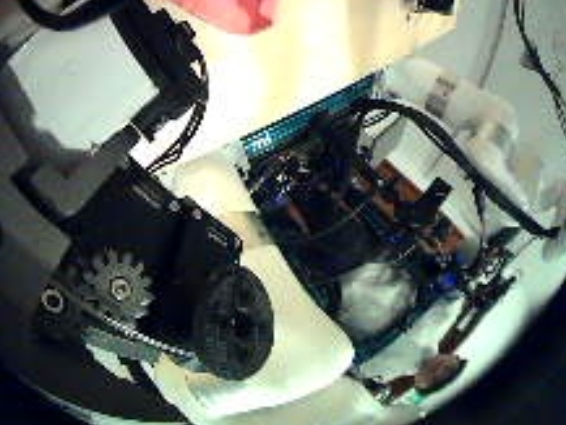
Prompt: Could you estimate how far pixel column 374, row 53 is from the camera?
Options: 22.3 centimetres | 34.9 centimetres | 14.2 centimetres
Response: 22.3 centimetres

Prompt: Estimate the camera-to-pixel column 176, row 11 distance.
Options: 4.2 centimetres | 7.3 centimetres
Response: 7.3 centimetres

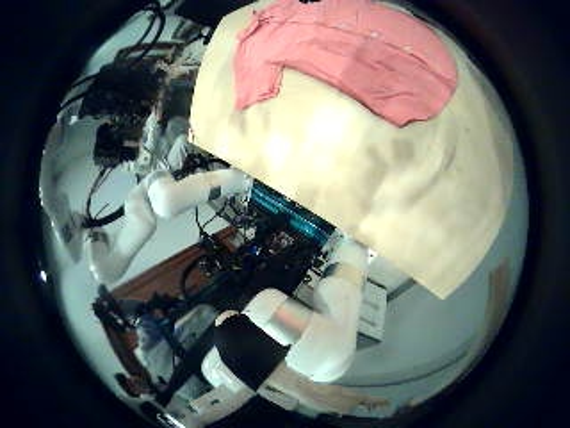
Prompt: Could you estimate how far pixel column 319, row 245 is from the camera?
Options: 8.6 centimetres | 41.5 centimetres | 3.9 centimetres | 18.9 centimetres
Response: 41.5 centimetres

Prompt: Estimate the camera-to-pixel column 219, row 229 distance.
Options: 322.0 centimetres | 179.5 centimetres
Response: 179.5 centimetres

